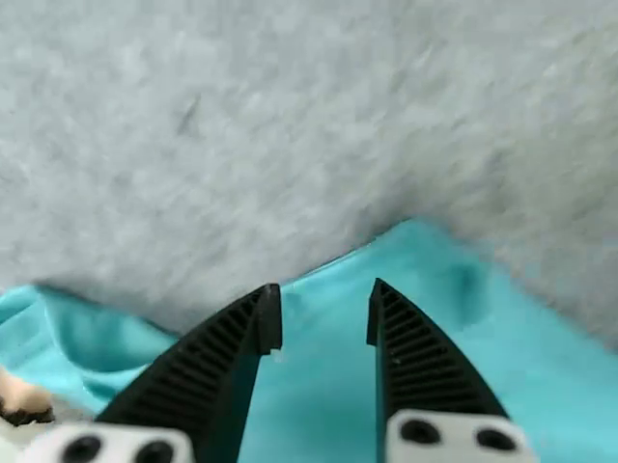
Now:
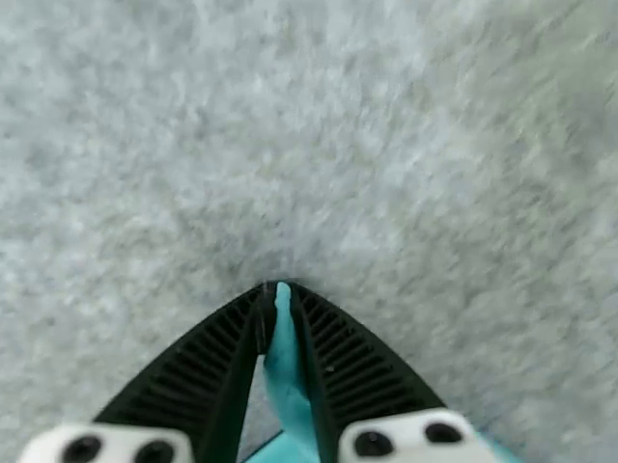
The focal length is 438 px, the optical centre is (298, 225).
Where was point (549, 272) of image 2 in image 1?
out of view
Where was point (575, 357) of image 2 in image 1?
out of view
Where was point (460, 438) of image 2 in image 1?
on the gripper
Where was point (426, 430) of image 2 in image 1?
on the gripper
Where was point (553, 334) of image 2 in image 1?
out of view
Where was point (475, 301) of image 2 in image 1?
out of view
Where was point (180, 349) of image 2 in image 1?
on the gripper
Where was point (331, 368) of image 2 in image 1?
on the gripper
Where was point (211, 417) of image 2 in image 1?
on the gripper
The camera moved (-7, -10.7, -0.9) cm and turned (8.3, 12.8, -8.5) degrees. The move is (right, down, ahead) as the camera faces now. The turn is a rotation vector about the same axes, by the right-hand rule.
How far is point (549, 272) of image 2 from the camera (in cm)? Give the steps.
In image 1: out of view, so can't triangulate
Depth by eye ≈ 11.8 cm
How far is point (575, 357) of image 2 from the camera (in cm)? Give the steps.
In image 1: out of view, so can't triangulate
Depth by eye ≈ 12.7 cm
